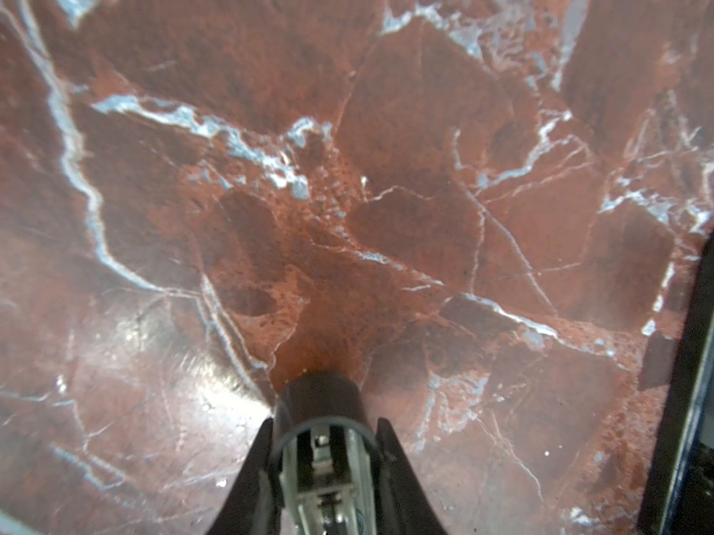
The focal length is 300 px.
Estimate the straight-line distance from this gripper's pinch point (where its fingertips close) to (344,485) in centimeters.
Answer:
2.8

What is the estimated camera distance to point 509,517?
0.143m

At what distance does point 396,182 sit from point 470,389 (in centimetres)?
7.8

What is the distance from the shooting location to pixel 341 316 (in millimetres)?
98

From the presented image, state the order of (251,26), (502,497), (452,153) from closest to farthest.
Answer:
(251,26)
(452,153)
(502,497)

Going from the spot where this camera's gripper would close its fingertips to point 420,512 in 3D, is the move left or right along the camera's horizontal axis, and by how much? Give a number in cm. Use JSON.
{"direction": "right", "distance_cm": 2.2}

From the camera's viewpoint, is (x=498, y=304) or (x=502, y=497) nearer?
(x=498, y=304)

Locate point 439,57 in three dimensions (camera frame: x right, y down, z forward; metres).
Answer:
(0.022, -0.053, 0.084)

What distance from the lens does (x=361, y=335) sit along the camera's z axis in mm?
101

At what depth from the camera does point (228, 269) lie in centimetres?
8.5

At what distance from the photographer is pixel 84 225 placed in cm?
7.4

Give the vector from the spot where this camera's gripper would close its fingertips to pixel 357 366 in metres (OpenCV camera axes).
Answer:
(0.009, -0.019, 0.010)

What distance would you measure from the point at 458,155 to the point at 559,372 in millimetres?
91

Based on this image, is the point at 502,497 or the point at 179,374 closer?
the point at 179,374

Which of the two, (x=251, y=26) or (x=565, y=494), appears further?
(x=565, y=494)

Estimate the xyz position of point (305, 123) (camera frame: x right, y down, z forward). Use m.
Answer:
(-0.014, -0.036, 0.080)

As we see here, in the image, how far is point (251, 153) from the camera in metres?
0.079

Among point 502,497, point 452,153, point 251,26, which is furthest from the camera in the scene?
point 502,497

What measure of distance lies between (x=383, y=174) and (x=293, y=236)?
3.1cm

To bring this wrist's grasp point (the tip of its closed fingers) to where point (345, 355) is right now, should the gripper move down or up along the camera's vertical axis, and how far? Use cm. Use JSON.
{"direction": "up", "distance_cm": 2.3}

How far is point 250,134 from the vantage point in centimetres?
7.8

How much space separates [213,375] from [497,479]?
124 millimetres

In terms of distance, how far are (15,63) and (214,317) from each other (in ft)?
0.240

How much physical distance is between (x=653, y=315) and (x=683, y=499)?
0.088 m

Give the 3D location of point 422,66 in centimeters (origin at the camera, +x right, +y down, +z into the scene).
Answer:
(1.7, -5.1, 8.3)

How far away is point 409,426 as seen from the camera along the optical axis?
116 millimetres

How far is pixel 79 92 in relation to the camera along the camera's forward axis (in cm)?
6.6
